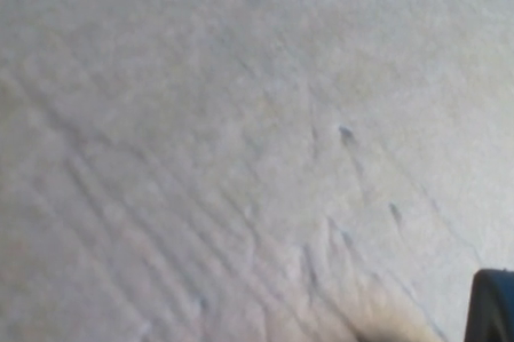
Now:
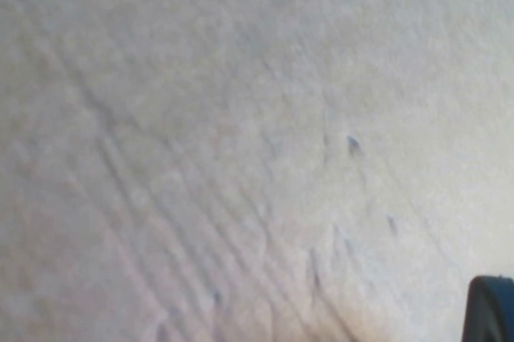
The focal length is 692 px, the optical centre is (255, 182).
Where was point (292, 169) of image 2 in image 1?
[279, 167]
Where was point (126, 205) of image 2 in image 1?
[99, 222]
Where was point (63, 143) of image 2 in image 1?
[29, 168]
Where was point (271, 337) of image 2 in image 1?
[266, 339]
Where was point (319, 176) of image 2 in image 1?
[310, 170]
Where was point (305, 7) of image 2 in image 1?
[284, 1]
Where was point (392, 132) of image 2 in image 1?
[389, 116]
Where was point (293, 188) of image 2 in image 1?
[281, 185]
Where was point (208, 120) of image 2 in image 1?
[184, 128]
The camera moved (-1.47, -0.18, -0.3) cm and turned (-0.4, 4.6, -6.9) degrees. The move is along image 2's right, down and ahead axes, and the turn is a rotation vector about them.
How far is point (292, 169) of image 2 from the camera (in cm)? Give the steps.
Same point in image 1: (279, 167)
Lens distortion: small
Without the rotation = (279, 167) rotated by (0.4, -4.6, 6.9) degrees = (225, 162)
Shift in x = 225 - 292 = -67 px
Pixels from centre = 225 - 255 = -30 px
Depth = (focal length * move right - pixels from centre * move ahead) / shift = (692 * (-1.47) - (-30) * (-0.3)) / (-67) = (-1017.24 - 9) / (-67) = -1026.24 / (-67) = 15.3 cm
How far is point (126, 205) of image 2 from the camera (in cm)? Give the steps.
Same point in image 1: (99, 222)
Lens distortion: small
Without the rotation = (99, 222) rotated by (0.4, -4.6, 6.9) degrees = (36, 195)
Shift in x = 36 - 126 = -90 px
Pixels from centre = 36 - 255 = -219 px
Depth = (focal length * move right - pixels from centre * move ahead) / shift = (692 * (-1.47) - (-219) * (-0.3)) / (-90) = (-1017.24 - 65.7) / (-90) = -1082.94 / (-90) = 12.0 cm
